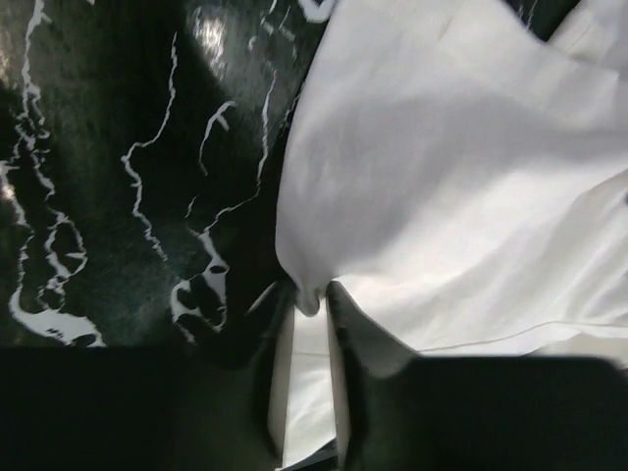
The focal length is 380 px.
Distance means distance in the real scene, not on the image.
**How far would I have to move to get from the spot at pixel (299, 315) to the spot at pixel (372, 253) in a straight line? Roughly is fine.**
Looks like 5 centimetres.

**How far would I have to move to get from the spot at pixel (279, 395) to the spot at pixel (518, 148) in a straight line? Roughly is fine.**
Looks like 15 centimetres.

**How far would I have to move to get from the spot at pixel (148, 374) to the spot at pixel (539, 213) in a straight line? Roughly is fine.**
Looks like 21 centimetres.

**distance from camera to the spot at pixel (279, 395)? Roughly is fine.**
The camera is 11 centimetres from the spot at pixel (279, 395).

**Of the two, the spot at pixel (148, 374) and the spot at pixel (518, 148), which one is farther back?**
I'd go with the spot at pixel (518, 148).

**Quick one: depth of the spot at pixel (389, 283)? Roughly is fine.**
19 centimetres or so.

**Let me know whether the spot at pixel (299, 315) is farther from the camera than 40 centimetres.**
no

